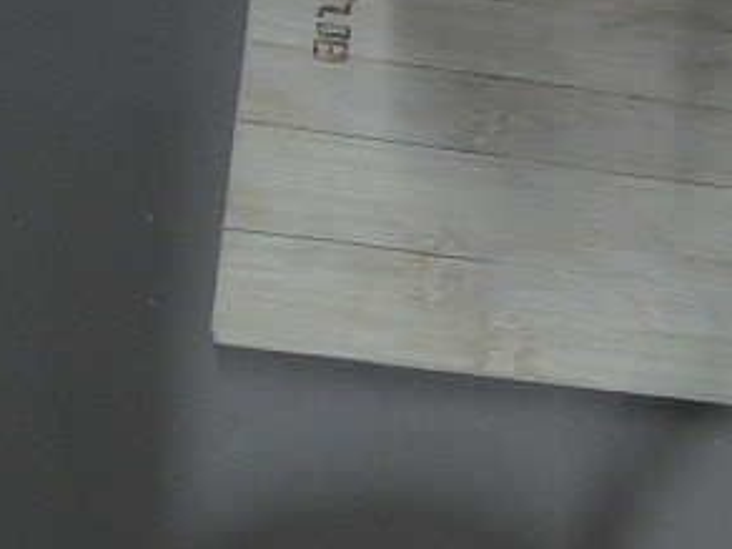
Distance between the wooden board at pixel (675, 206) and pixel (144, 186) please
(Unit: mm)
156 mm

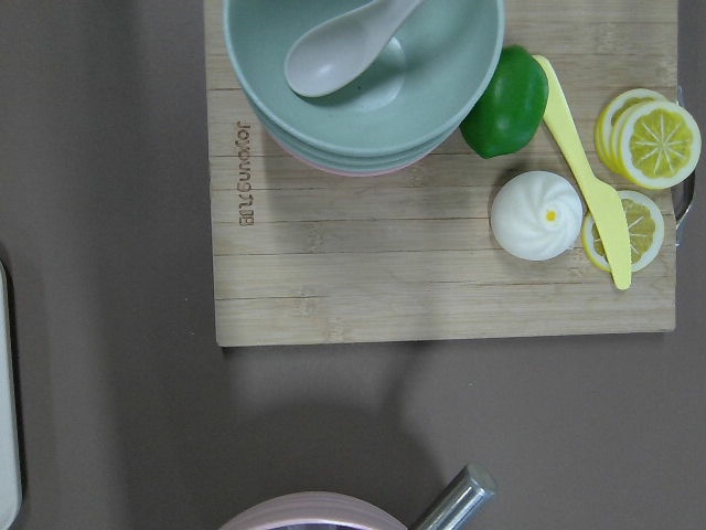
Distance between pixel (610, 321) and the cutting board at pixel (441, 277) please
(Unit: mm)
127 mm

